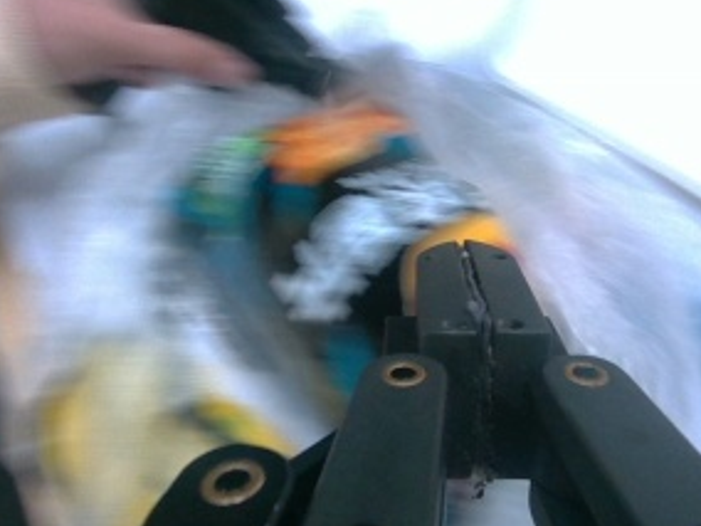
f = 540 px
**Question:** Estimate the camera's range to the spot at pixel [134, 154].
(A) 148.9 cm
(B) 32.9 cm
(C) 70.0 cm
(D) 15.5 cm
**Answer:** B

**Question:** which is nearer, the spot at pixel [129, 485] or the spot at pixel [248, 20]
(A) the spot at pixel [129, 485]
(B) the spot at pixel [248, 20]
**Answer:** A

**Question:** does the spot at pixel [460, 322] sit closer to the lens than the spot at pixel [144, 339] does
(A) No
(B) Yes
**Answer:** B

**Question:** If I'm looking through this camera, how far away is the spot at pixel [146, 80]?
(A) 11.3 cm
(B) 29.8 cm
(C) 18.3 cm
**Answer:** B

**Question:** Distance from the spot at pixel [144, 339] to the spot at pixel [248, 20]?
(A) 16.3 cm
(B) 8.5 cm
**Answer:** A

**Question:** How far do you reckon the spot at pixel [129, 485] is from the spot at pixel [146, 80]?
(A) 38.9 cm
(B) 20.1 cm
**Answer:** B

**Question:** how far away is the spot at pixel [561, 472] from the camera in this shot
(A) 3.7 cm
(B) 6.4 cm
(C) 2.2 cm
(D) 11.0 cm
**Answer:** B

